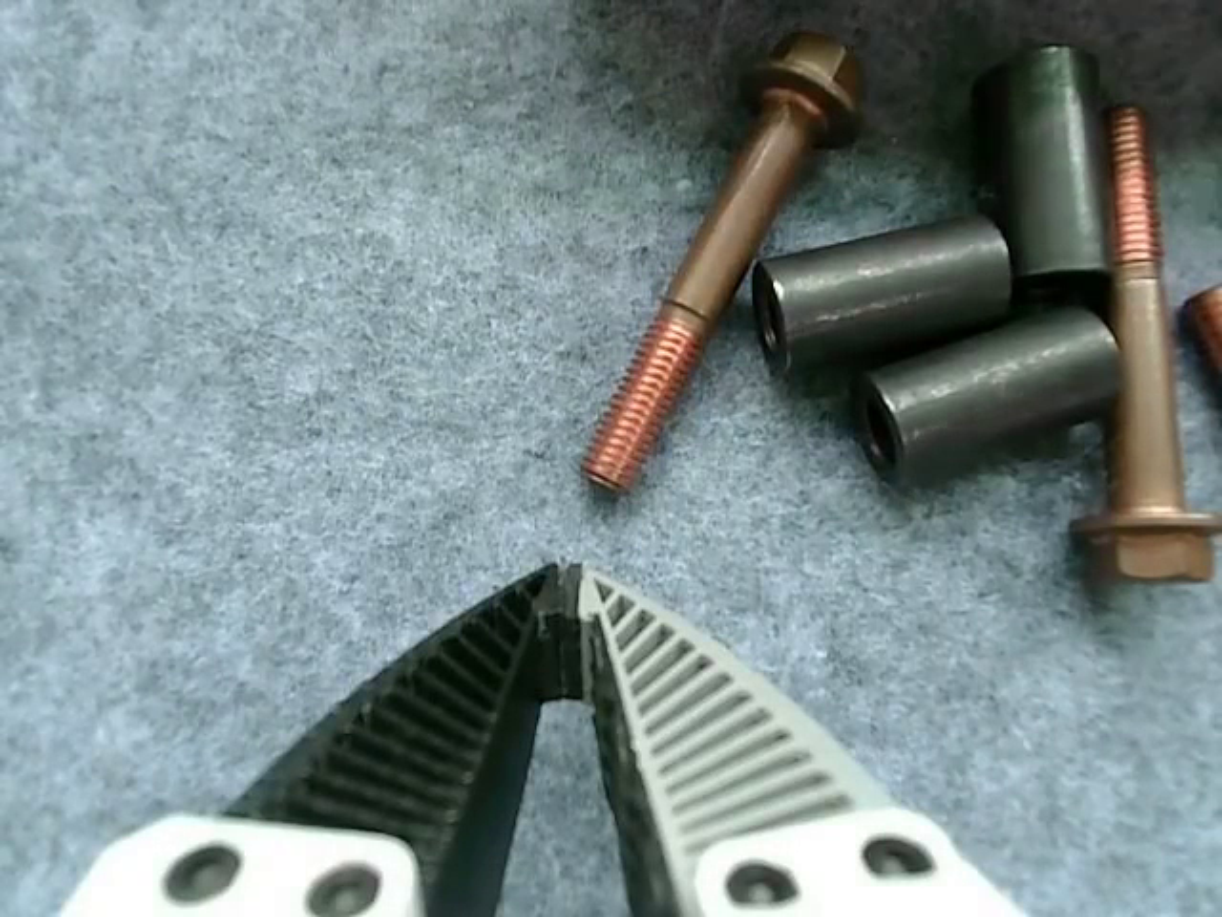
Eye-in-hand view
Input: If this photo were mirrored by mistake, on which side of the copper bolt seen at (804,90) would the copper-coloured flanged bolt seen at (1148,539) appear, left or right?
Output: left
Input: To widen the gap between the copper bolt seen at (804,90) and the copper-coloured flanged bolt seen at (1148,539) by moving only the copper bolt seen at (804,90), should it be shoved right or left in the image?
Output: left
